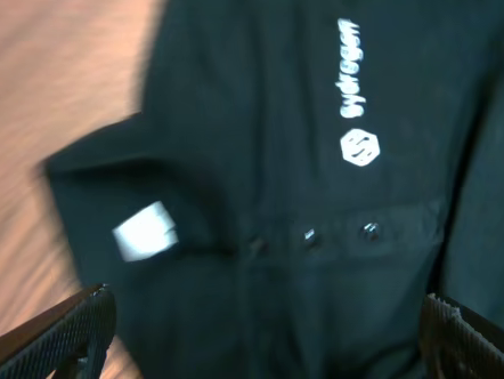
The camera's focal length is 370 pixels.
The longest side of the white tag at column 146, row 235 is approximately 0.039 m.
Looking through the camera, the dark fabric at column 490, row 194 is about 0.249 m away.
Measured in 3D, the distance from the dark fabric at column 490, row 194 to the white tag at column 146, row 235 is 0.230 m.
The real-world width of the white tag at column 146, row 235 is close to 0.028 m.
